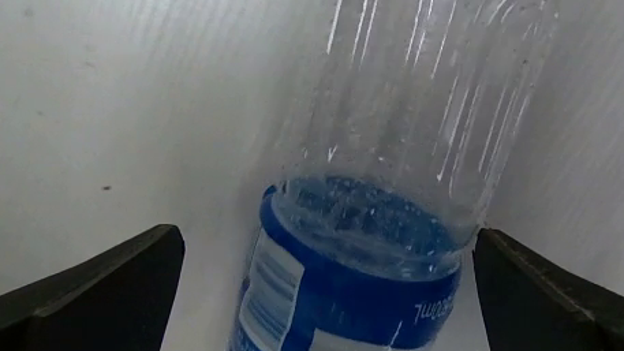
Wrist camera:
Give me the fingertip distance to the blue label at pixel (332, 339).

2.7 centimeters

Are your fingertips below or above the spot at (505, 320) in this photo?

above

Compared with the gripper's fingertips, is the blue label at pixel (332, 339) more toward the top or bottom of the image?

bottom

